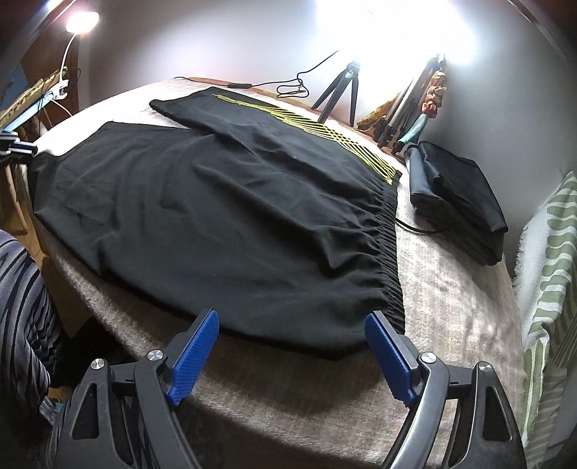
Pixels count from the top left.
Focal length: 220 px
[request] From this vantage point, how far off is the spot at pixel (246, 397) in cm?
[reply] 12.1 centimeters
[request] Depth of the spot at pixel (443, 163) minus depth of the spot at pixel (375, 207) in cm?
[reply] 7.6 centimeters
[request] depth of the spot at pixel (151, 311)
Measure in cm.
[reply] 13.2 centimeters
